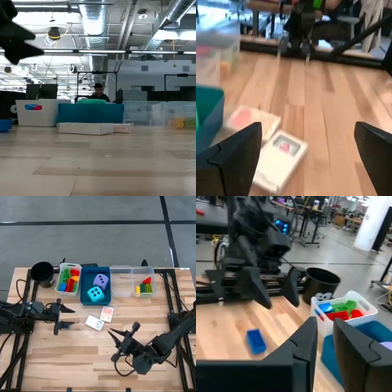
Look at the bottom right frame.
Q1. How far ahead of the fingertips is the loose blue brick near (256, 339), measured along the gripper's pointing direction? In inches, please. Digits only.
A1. 11.6

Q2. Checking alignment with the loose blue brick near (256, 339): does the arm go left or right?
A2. left

